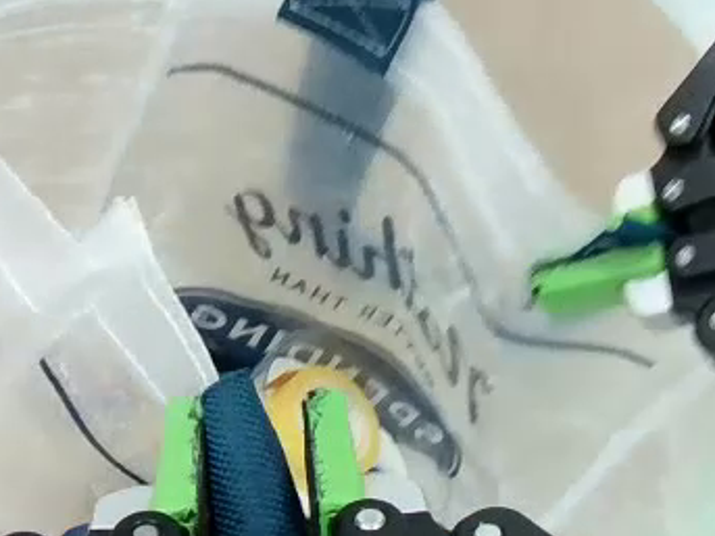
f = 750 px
the puffed navy strap at (253, 491) distance from lens:
13.5 centimetres
more distant: pixel (661, 44) or pixel (701, 320):
Pixel (661, 44)
farther object (pixel (349, 495) | pixel (580, 134)):
Pixel (580, 134)
measured depth of pixel (613, 149):
58.8 centimetres
pixel (634, 270) depth (from camera):
20.3 centimetres
pixel (580, 26) depth estimate:
63.3 centimetres
the puffed navy strap at (253, 491) ↔ pixel (661, 44) distance:
69.5 centimetres
